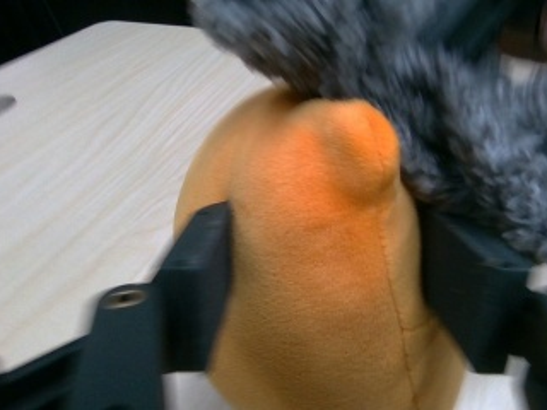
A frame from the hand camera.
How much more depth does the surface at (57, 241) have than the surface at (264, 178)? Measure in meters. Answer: 0.163
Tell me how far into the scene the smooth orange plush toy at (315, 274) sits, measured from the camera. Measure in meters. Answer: 0.078
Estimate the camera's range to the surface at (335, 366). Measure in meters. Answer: 0.080
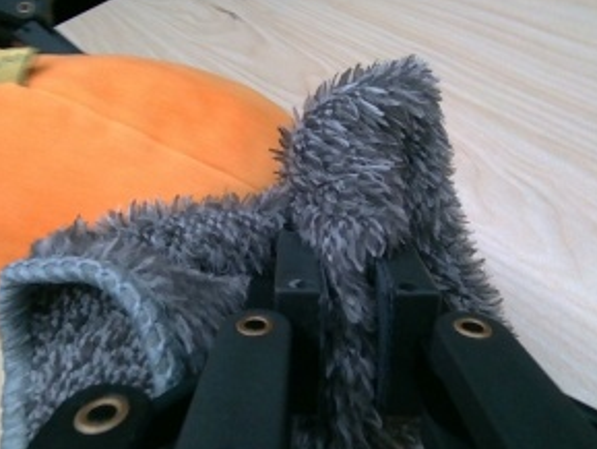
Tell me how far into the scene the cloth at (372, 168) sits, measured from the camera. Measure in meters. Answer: 0.088
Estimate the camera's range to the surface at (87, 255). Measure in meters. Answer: 0.085
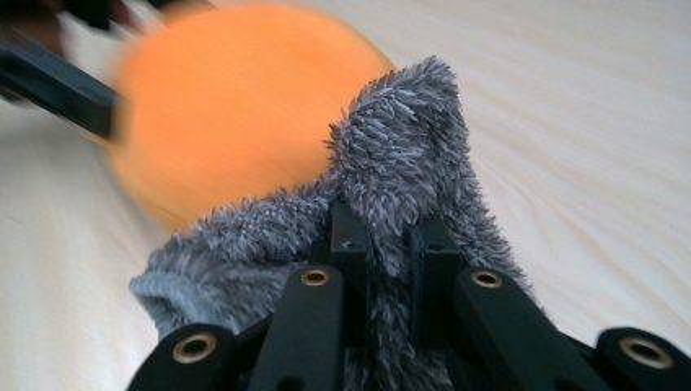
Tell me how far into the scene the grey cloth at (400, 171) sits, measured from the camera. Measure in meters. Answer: 0.089
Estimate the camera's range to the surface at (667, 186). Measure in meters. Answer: 0.184
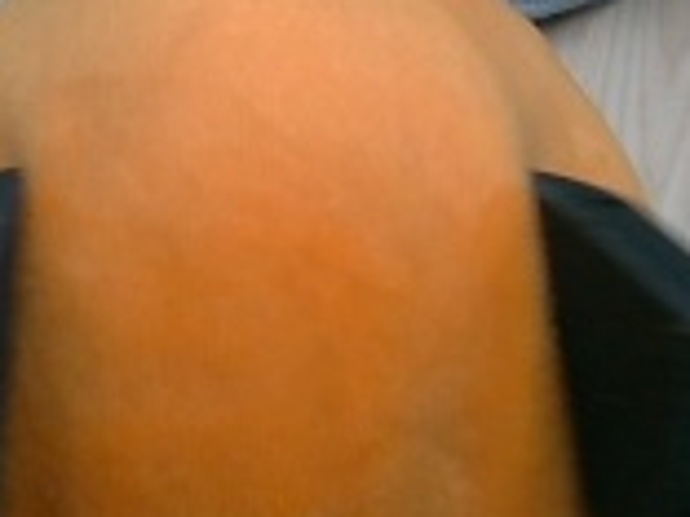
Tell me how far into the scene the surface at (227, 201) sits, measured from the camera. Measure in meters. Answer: 0.085
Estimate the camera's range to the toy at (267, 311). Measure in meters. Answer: 0.086
